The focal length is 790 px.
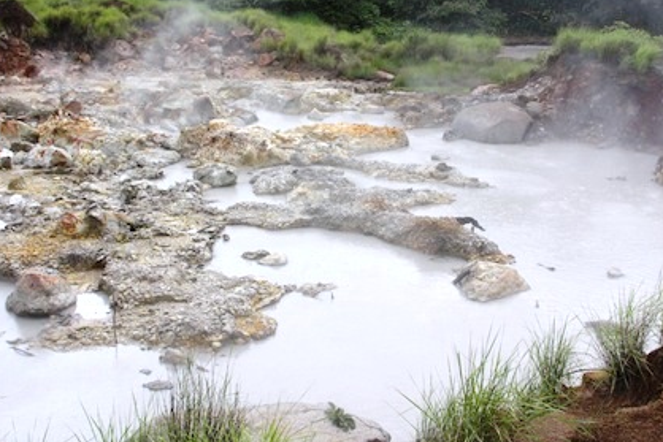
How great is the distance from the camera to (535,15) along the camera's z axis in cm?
1619

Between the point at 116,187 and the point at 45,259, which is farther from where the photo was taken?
the point at 116,187

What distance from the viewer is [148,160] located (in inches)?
299

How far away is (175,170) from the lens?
755cm

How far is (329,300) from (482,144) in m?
4.55

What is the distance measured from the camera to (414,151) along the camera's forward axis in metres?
8.43

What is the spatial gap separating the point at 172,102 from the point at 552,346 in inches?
291

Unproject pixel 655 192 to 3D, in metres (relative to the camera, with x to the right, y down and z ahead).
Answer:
(2.88, -0.25, 6.98)

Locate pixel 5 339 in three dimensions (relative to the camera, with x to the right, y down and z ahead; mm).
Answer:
(-1698, 616, 4190)

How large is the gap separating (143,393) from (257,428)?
84cm

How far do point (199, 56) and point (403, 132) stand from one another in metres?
5.66

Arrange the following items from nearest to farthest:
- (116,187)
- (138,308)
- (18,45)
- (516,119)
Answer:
(138,308) → (116,187) → (516,119) → (18,45)

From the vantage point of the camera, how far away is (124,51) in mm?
13129

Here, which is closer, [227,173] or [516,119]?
[227,173]

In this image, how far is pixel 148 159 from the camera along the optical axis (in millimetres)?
7637

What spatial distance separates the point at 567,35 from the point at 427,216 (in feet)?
16.3

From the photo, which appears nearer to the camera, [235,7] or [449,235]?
[449,235]

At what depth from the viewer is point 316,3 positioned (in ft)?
54.0

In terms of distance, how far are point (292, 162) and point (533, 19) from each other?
10.3 meters

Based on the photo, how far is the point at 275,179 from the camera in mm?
6894

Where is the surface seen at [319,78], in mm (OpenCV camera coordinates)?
(-193, -2311, 12691)

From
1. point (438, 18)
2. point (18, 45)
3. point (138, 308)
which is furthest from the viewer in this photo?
point (438, 18)

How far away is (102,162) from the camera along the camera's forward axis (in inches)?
293
